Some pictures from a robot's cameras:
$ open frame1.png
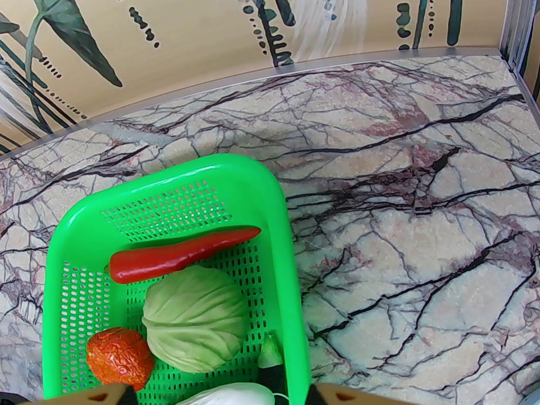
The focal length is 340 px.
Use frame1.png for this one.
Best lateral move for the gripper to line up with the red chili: left.
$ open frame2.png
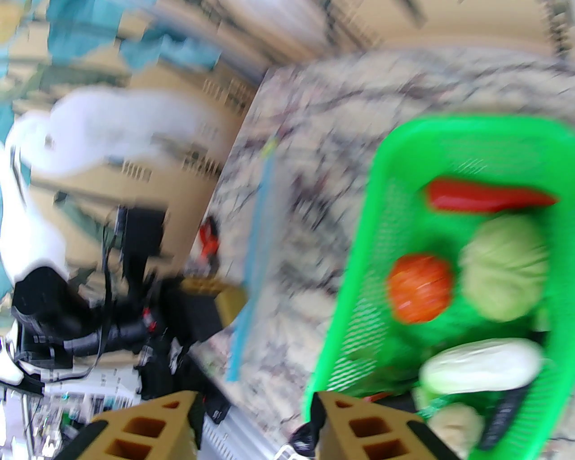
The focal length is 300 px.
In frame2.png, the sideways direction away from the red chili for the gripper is left.
